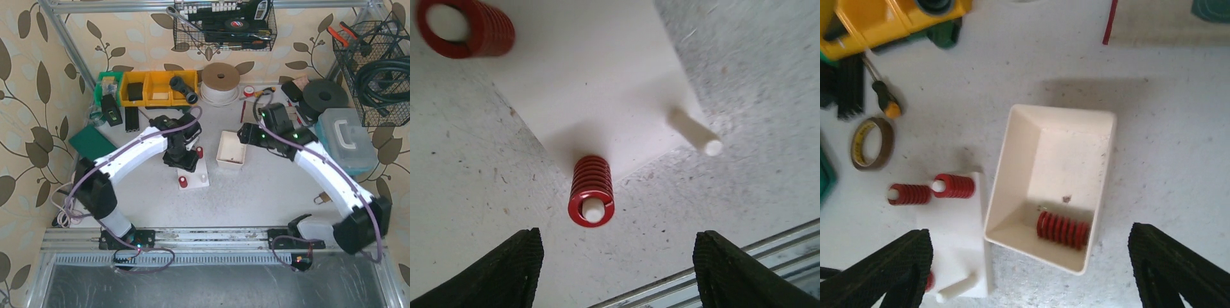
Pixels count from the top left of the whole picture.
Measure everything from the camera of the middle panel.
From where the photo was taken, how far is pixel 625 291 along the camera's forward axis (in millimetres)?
284

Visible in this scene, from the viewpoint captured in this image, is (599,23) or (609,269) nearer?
(599,23)

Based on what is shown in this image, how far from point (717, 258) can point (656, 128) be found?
133 millimetres

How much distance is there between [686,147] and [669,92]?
2.26 inches

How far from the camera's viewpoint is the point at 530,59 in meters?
0.170

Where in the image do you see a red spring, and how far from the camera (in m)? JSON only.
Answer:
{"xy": [591, 176], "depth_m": 0.167}

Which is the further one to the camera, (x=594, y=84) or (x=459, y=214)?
(x=459, y=214)

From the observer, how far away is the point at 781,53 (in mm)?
197

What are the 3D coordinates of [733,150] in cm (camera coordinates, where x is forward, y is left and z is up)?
(22.7, -10.4, 0.5)

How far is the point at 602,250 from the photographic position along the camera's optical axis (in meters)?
0.257

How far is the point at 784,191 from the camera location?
0.251 meters

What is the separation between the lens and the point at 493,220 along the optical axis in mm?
230

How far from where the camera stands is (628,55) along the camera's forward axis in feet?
0.576

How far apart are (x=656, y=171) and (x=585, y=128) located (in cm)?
7.7

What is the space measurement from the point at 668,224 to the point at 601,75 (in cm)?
15.9

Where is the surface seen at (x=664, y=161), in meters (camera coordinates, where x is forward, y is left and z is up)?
(0.224, -0.041, -0.004)

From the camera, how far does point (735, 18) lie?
185 mm

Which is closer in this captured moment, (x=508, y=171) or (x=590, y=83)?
(x=590, y=83)

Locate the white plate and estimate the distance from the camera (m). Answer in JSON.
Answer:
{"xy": [602, 64], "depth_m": 0.176}
